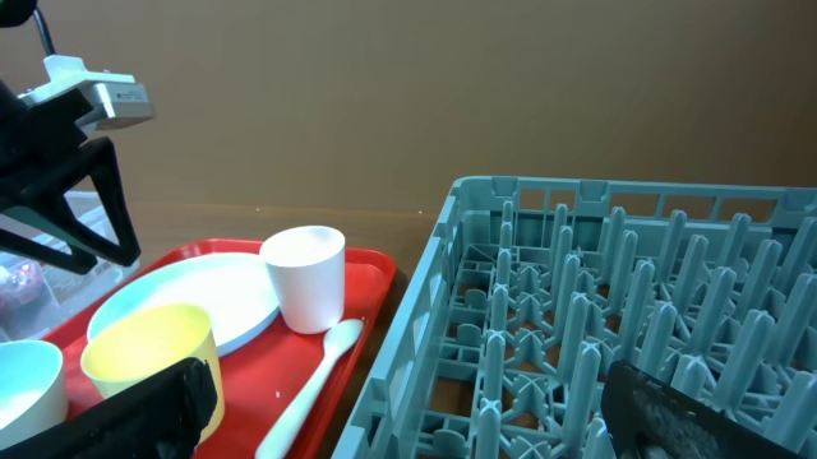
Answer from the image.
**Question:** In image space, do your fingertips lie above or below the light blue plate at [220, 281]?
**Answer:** Below

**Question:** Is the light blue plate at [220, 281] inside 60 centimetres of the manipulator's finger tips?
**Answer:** Yes

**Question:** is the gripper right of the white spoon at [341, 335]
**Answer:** Yes

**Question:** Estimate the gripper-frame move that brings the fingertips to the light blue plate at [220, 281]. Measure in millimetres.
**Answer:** Left: 213 millimetres, down: 179 millimetres, forward: 331 millimetres

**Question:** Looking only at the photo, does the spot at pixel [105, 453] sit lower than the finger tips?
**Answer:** Yes

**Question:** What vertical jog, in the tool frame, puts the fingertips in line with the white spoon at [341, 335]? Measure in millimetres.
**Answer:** Down: 169 millimetres

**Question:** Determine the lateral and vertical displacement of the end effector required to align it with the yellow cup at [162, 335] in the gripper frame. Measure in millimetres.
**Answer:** Left: 174 millimetres, down: 121 millimetres

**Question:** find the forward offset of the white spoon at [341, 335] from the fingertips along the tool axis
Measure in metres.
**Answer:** Roughly 0.224 metres

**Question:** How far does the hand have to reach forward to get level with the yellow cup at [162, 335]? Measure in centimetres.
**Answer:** Roughly 16.3 centimetres

